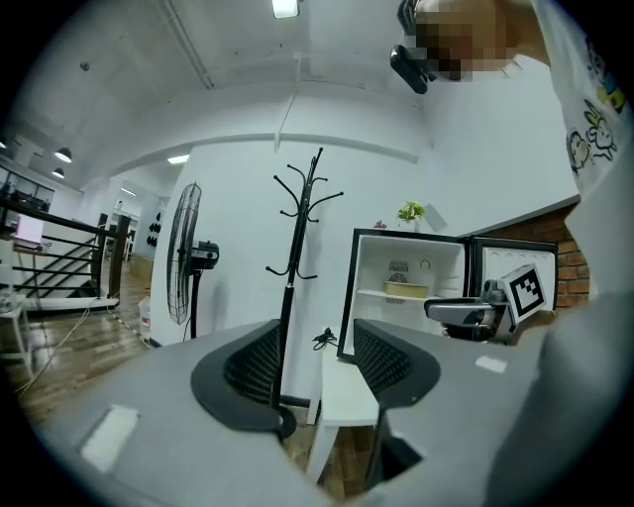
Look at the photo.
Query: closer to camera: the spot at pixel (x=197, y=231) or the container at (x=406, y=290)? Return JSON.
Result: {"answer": "container at (x=406, y=290)"}
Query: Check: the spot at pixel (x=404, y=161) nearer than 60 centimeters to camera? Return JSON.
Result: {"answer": false}
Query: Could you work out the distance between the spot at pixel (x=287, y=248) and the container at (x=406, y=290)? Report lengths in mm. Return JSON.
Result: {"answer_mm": 737}
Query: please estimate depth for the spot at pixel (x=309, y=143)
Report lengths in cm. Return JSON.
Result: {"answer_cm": 110.1}
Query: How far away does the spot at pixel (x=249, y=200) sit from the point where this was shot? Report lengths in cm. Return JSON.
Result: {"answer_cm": 102.9}
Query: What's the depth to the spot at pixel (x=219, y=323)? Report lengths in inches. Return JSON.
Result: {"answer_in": 35.7}
